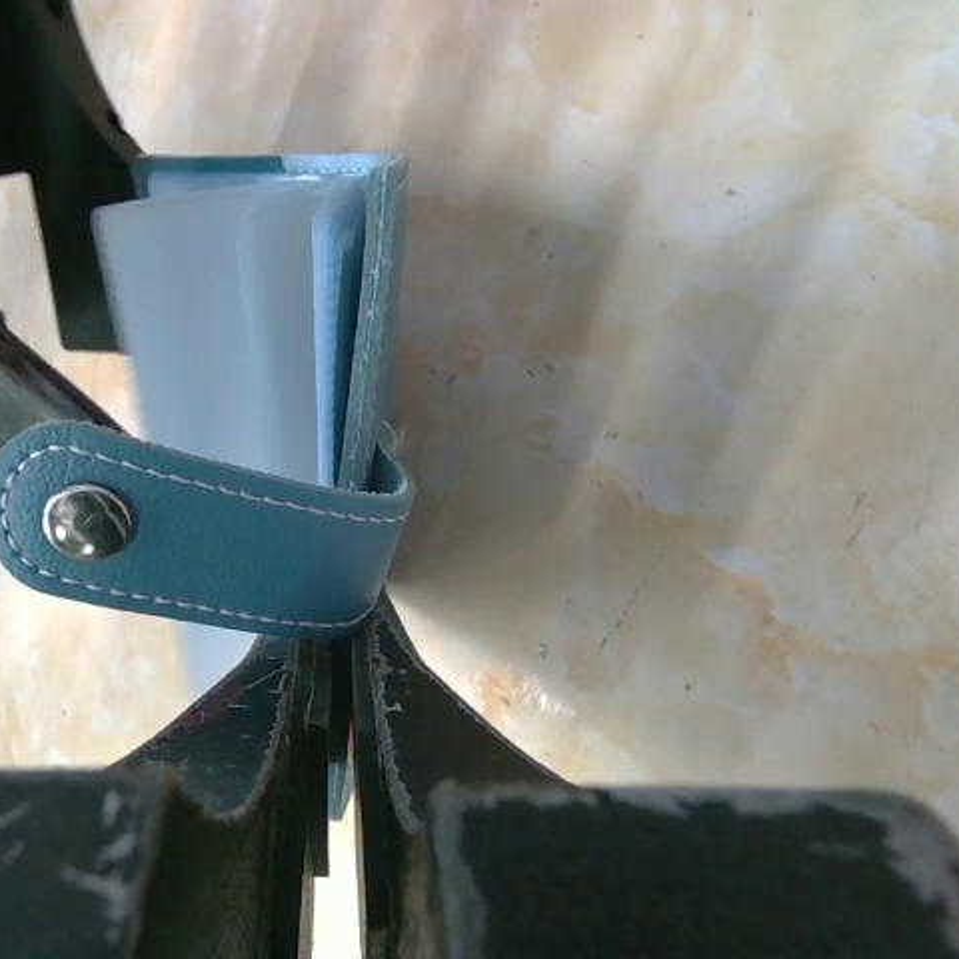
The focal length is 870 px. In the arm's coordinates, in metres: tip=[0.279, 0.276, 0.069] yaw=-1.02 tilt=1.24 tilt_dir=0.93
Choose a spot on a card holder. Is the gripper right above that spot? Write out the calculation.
Card holder: pixel (142, 528)
Spot straight below the gripper: (531, 617)
Error right in the image ~ 0.021 m (as if seen from straight overhead; perspective puts the point's pixel left of the landing spot)
Error up in the image ~ 0.005 m
Image right, in the arm's axes = (cos(yaw), sin(yaw)) = (cos(-1.02), sin(-1.02)) = (0.523, -0.852)
Image up, in the arm's axes = (-sin(yaw), cos(yaw)) = (0.852, 0.523)
Move = error right * image right + error up * image up = 0.021 * (0.523, -0.852) + 0.005 * (0.852, 0.523) = (0.015, -0.015) m
Goal = tip + move = (0.279, 0.276) + (0.015, -0.015) = (0.294, 0.261) m
Length of the move = sqrt(0.015**2 + (-0.015)**2) = 0.021 m
Lined up (within 0.02 m)? 0.021 >= 0.02, so no
